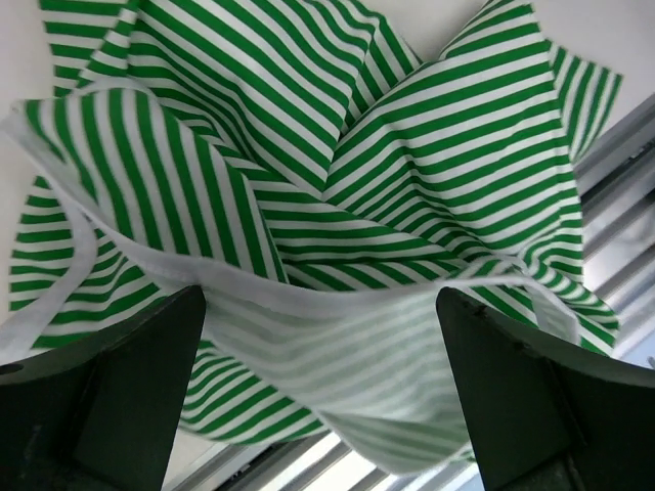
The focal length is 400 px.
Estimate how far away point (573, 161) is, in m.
0.228
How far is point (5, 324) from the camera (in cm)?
14.7
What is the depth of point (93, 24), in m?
0.180
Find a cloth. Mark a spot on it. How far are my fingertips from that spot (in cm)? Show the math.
Where the fingertips would meet: at (323, 301), depth ~ 14.9 cm
Cloth: at (264, 152), depth ~ 18.5 cm
Forward = object depth - fingertip depth = 18.5 - 14.9 = 3.6 cm
Right of the fingertips ~ -2.8 cm
Down from the fingertips ~ -6.4 cm
Straight-line distance = sqrt(forward**2 + right**2 + down**2) = sqrt(3.6**2 + (-2.8)**2 + (-6.4)**2) = 7.9 cm
